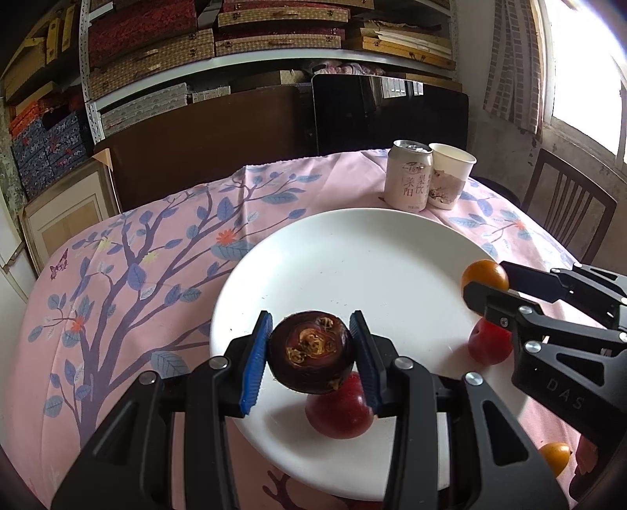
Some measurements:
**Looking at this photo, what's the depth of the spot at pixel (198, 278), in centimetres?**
Close to 23.9 centimetres.

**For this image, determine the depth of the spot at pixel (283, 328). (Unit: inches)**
It's roughly 4.2 inches from the lens.

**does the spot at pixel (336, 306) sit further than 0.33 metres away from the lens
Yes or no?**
No.

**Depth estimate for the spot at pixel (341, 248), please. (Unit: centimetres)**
The spot at pixel (341, 248) sits about 24.5 centimetres away.

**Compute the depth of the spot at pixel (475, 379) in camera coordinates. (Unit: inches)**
The camera is 2.4 inches from the spot at pixel (475, 379).

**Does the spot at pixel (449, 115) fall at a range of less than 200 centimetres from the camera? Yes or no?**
Yes.

